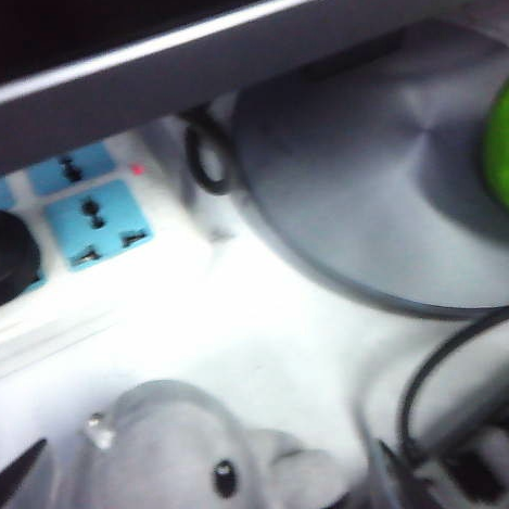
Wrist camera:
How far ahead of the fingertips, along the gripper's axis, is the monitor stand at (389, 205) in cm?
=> ~15 cm
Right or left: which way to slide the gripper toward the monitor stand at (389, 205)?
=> right
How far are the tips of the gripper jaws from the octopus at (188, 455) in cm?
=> ~3 cm
